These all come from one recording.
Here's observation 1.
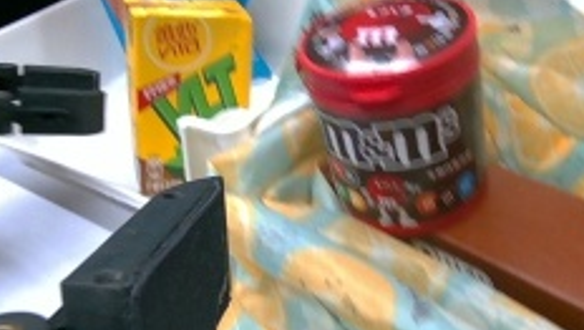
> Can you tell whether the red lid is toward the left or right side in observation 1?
Right.
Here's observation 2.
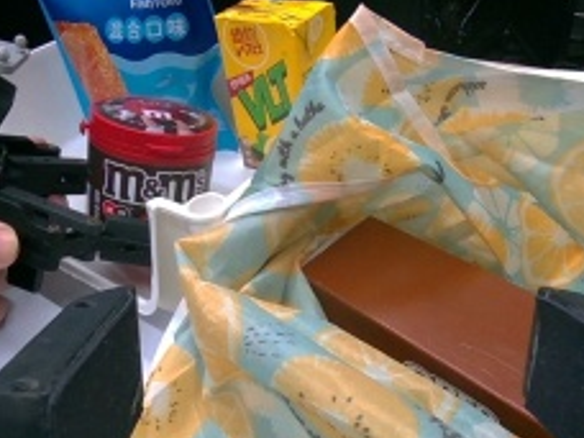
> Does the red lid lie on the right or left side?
Left.
